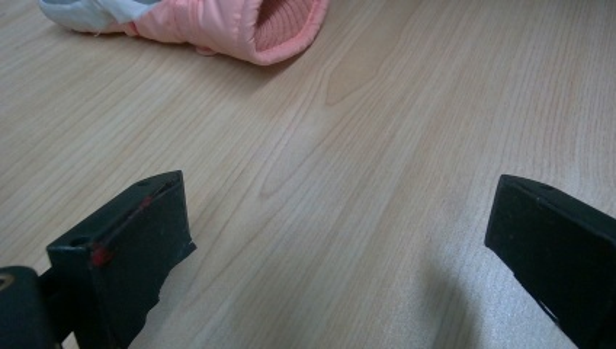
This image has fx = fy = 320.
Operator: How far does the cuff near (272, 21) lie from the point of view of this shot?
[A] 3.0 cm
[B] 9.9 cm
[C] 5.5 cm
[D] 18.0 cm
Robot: D
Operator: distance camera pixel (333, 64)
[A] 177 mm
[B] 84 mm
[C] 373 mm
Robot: A
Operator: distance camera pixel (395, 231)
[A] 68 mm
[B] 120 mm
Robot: B
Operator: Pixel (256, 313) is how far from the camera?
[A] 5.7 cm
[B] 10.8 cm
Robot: B
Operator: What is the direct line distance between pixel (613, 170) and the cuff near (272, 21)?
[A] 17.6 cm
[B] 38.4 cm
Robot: A
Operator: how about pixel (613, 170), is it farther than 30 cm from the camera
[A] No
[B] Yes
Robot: A
